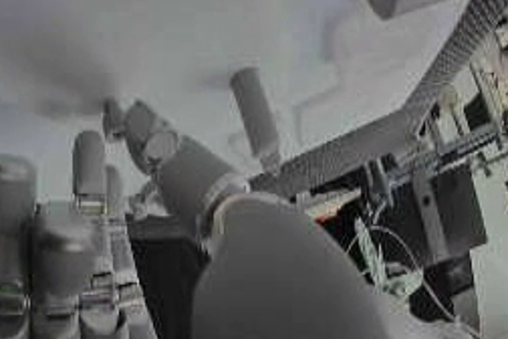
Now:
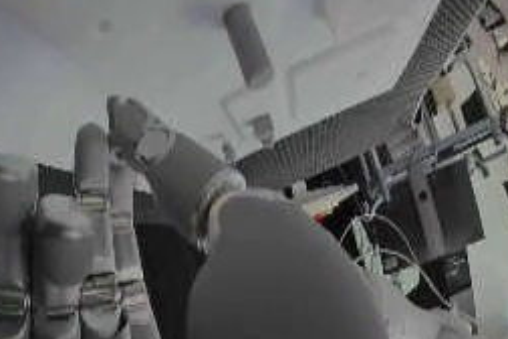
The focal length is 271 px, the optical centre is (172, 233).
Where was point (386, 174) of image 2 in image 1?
[389, 178]
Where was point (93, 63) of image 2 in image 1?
[100, 125]
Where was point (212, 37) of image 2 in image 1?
[219, 97]
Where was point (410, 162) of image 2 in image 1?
[413, 166]
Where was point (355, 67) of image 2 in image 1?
[361, 99]
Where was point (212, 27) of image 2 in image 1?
[219, 89]
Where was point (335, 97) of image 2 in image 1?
[340, 124]
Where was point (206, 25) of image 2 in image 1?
[213, 87]
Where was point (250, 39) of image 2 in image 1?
[258, 106]
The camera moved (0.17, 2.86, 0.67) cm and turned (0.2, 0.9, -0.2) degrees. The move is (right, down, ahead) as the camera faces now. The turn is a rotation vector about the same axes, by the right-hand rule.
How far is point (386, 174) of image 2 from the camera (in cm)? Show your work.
Match in image 1: (389, 178)
Lens distortion: too large to triangulate
Depth ≈ 104.6 cm
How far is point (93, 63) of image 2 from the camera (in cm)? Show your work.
Match in image 1: (100, 125)
Lens distortion: too large to triangulate
Depth ≈ 13.9 cm
